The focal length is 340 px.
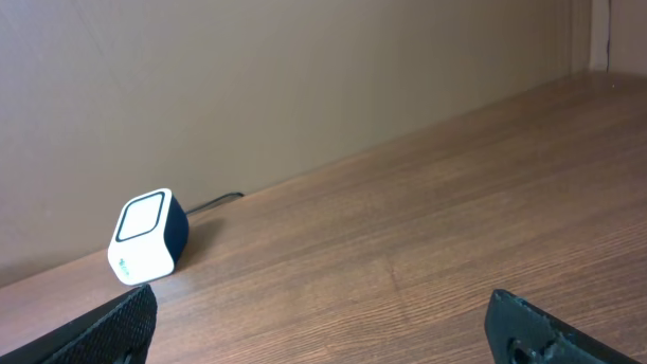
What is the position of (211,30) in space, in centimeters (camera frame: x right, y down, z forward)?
(-16.9, -22.9, 51.1)

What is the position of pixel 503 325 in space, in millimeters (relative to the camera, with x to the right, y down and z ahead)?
(46, 36, 87)

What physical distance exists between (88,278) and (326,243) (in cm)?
42.7

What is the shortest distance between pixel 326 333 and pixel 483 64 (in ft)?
1.691

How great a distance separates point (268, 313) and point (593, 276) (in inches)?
11.37

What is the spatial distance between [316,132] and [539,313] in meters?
0.543

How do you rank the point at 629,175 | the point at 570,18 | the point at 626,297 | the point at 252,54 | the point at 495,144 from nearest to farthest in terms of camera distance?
1. the point at 626,297
2. the point at 629,175
3. the point at 495,144
4. the point at 252,54
5. the point at 570,18

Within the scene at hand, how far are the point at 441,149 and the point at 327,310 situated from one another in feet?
1.059

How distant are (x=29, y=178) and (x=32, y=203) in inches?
1.97

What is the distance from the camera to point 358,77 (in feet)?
1.869

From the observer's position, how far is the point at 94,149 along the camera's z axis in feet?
1.864

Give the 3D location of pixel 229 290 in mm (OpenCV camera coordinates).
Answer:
(-112, 129, 409)

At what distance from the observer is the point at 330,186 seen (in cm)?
55.2

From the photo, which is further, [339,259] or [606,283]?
[339,259]

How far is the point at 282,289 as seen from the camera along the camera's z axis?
1.245ft

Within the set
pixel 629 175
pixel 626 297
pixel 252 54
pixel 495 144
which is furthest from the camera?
pixel 252 54

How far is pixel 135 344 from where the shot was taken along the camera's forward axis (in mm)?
85

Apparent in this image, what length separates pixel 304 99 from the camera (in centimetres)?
57.5

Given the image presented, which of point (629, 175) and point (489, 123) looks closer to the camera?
point (629, 175)

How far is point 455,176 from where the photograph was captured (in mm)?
457

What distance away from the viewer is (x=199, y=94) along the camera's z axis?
0.550 m

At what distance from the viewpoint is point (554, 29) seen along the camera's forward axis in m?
0.574

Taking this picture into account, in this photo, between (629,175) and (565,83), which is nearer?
(629,175)
